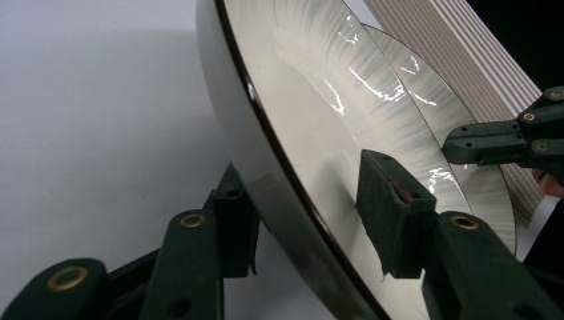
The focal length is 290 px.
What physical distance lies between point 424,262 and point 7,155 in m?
0.151

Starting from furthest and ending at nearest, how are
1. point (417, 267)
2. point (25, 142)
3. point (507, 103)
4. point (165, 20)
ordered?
point (507, 103) → point (165, 20) → point (25, 142) → point (417, 267)

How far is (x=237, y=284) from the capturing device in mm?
131

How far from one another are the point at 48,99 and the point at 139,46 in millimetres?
55

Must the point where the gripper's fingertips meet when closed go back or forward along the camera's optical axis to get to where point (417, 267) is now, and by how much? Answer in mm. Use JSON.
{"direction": "back", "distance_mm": 38}

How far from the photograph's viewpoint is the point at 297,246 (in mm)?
62

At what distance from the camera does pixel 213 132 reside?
0.521 feet

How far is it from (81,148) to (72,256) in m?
0.046

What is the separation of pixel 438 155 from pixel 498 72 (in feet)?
1.006

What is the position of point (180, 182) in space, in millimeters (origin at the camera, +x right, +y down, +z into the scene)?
(-49, 10, 139)

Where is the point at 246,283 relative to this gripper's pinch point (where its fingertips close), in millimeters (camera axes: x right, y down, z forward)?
(-26, 49, 20)

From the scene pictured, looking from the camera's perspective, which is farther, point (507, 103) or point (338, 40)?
point (507, 103)

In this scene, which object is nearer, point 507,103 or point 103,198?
point 103,198

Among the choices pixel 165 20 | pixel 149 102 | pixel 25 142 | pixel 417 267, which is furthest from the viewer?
pixel 165 20

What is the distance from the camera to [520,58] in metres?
0.536

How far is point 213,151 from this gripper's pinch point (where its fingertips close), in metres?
0.063

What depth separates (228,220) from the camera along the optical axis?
0.253 feet

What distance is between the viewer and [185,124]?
0.153 meters

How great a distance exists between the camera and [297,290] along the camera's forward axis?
0.143 meters

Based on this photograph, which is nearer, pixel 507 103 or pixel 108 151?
pixel 108 151

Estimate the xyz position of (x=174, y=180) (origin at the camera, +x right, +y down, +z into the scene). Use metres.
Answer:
(-0.051, 0.010, 0.138)

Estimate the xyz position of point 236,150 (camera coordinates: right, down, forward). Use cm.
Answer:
(-1.0, -0.2, 6.5)

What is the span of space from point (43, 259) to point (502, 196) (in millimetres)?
252

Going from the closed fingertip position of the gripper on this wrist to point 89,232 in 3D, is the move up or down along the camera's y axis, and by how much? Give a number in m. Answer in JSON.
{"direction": "down", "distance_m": 0.021}

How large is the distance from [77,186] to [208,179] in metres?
0.055

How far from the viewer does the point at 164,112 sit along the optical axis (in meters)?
0.150

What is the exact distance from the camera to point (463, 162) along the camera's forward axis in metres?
0.184
